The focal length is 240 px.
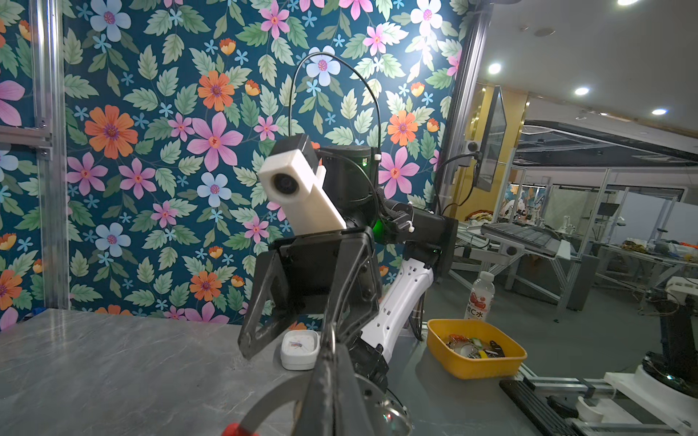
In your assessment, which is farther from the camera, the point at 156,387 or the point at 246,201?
the point at 246,201

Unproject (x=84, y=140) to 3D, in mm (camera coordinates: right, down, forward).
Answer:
(-629, -191, 614)

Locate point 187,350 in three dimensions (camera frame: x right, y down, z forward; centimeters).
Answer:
(-34.1, 28.0, 56.4)

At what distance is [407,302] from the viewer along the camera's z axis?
0.467m

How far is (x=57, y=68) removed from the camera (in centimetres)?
57.1

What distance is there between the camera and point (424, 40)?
0.650 m

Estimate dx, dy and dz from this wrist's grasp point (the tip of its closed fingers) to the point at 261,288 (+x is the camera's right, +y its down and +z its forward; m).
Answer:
(-0.055, -0.002, 0.092)

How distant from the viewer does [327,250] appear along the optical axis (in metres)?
0.207

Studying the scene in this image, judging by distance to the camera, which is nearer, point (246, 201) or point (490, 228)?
point (490, 228)

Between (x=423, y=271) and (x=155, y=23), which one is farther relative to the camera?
(x=155, y=23)

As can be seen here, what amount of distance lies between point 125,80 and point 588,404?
136.2cm

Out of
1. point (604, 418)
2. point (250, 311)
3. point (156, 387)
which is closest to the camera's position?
point (250, 311)

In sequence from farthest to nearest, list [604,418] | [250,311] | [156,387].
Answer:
[604,418]
[156,387]
[250,311]

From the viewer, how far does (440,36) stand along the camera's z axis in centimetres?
65.3

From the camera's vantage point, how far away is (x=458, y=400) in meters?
0.550

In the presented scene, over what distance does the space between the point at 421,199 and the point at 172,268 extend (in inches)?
29.48

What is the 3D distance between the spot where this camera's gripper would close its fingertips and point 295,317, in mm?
136

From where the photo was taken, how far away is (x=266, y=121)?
0.650 metres

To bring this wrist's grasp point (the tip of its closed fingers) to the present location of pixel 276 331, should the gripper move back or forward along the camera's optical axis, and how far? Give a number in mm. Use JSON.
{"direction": "forward", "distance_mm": 102}

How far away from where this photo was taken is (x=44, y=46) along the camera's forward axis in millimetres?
551

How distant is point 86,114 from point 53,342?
0.499 m

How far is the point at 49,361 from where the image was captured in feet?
1.565

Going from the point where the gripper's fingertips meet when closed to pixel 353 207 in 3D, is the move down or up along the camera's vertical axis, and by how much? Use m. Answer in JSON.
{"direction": "up", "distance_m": 0.065}

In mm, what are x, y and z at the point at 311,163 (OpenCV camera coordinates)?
(-19, -42, 195)

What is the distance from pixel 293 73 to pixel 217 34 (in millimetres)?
197

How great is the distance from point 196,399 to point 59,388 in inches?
9.23

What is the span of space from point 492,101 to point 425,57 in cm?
23.2
